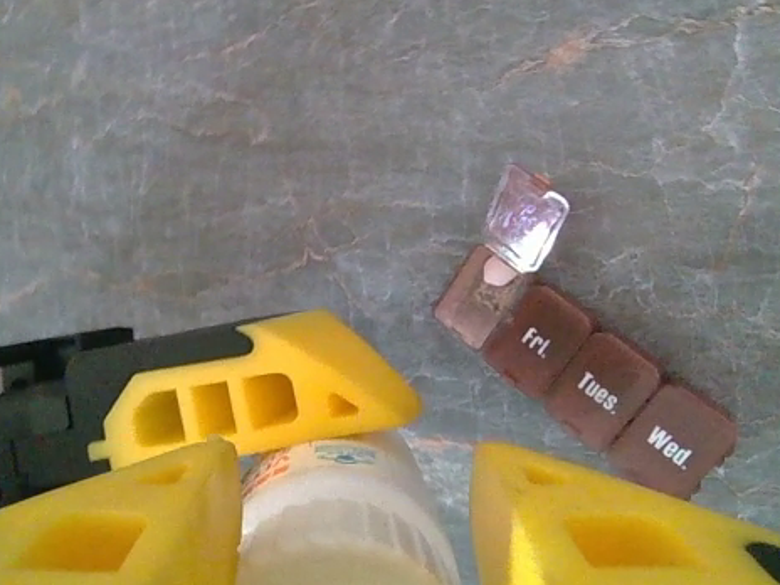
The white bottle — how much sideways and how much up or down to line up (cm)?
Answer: 0.2 cm to the left and 0.5 cm down
